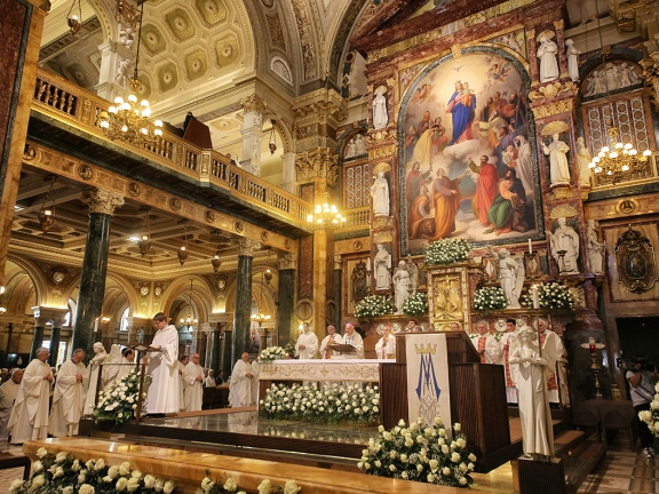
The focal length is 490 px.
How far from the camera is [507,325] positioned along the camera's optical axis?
10557 mm

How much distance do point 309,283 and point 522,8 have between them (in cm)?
1026

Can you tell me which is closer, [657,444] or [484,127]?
[657,444]

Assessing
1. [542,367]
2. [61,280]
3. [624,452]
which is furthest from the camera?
[61,280]

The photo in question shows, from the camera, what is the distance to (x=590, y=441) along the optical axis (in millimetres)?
8642

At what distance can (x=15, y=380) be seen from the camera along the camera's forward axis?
9469mm

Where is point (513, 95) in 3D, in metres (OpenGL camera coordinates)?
(5.06, 4.18, -13.51)

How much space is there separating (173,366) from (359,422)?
2959 mm

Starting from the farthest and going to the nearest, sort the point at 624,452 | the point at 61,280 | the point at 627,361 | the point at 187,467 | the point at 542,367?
the point at 61,280, the point at 627,361, the point at 624,452, the point at 542,367, the point at 187,467

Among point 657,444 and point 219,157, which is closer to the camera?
point 657,444

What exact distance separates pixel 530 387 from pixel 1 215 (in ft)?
26.0

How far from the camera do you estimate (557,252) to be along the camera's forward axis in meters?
11.7

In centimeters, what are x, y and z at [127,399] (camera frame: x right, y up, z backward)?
(-269, -203, -642)

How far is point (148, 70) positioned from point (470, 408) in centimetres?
1790

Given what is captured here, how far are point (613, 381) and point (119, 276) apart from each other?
1983 centimetres

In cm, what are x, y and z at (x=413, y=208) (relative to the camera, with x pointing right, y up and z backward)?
(245, 112, -1426)

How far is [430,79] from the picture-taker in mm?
14910

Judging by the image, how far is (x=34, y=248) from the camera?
19201 mm

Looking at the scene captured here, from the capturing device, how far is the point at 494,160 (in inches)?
525

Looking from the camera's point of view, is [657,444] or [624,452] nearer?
[657,444]

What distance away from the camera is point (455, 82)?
14.4m

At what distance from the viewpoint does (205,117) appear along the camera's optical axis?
17241mm

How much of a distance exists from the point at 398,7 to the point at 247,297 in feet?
33.8
